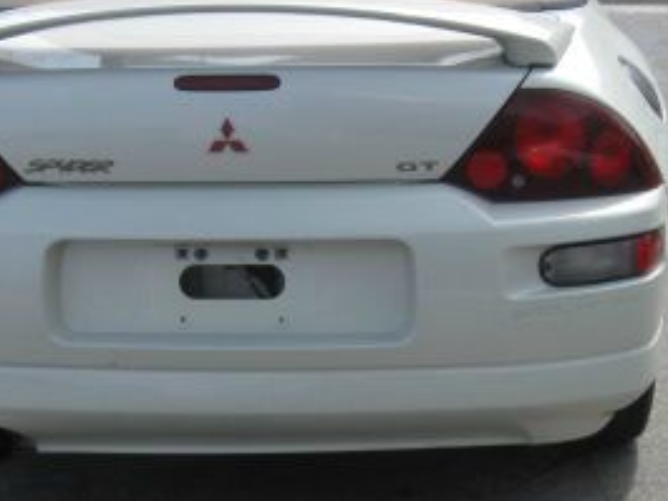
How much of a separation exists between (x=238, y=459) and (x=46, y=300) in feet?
4.09

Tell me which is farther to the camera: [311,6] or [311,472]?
[311,472]

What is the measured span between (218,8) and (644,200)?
1.05 meters

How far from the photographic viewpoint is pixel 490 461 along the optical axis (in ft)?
16.4

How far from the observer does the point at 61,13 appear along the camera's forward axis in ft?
13.4

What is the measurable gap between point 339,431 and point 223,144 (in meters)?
0.69

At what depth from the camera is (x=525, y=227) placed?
389 cm

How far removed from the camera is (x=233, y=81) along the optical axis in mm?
3857

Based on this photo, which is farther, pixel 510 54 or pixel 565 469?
pixel 565 469

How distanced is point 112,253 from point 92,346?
0.68 feet

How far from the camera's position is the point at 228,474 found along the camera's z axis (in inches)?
193

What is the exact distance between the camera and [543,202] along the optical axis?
3.94 m

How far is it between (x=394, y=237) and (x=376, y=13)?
0.53 m

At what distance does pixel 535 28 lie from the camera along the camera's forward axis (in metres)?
4.01

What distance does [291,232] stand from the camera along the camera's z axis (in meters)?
3.86

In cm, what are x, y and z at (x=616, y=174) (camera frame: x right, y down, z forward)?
(62, -17, 402)

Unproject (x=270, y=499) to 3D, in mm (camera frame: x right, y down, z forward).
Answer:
(-165, 654, 4738)

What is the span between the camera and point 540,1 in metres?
4.87

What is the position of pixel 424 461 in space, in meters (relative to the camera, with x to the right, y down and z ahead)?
(0.25, 0.59, 5.02)

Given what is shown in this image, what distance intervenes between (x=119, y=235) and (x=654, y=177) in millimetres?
1210
